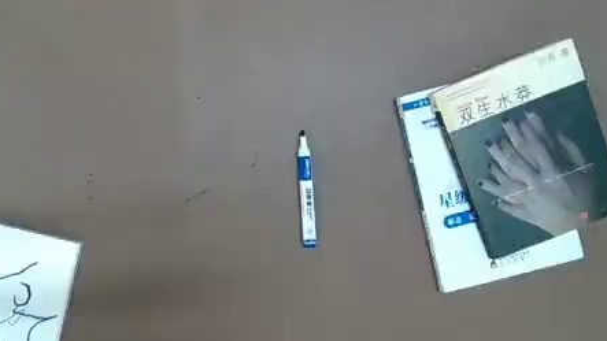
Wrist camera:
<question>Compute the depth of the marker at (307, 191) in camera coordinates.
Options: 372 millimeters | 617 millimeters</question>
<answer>617 millimeters</answer>
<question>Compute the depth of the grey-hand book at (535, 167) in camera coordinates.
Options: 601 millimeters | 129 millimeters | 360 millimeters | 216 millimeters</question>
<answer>601 millimeters</answer>
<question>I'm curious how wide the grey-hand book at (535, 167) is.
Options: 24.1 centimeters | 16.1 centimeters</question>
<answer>16.1 centimeters</answer>
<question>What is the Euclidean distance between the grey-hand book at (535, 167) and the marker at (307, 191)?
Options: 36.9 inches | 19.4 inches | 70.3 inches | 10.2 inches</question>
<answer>10.2 inches</answer>
